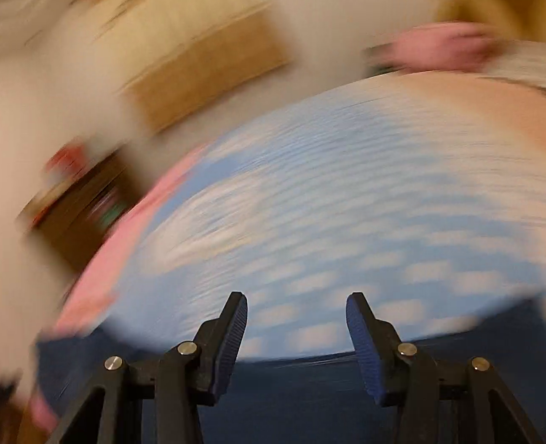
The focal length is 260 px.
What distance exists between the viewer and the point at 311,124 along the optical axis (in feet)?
3.03

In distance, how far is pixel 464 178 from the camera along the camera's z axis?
336 mm

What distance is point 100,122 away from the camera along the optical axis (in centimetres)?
217.9

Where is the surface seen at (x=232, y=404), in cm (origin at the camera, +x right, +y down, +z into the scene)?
(-4.7, 19.2, 22.4)

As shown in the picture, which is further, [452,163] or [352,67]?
[352,67]

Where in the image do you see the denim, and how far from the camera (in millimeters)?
[301, 396], 206 millimeters

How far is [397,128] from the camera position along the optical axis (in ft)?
1.97

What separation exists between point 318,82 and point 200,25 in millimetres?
1178

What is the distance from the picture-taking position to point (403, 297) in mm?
242

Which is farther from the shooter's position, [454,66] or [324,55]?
[324,55]

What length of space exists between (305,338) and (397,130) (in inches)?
22.31

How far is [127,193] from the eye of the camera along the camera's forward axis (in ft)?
7.47

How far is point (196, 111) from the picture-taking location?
2195mm

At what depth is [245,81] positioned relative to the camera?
1.99 m

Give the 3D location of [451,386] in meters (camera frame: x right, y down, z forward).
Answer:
(0.055, 0.052, 0.055)

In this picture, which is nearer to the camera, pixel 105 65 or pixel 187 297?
pixel 187 297

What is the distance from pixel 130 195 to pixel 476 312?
2700 mm

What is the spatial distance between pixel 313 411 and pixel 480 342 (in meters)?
0.17
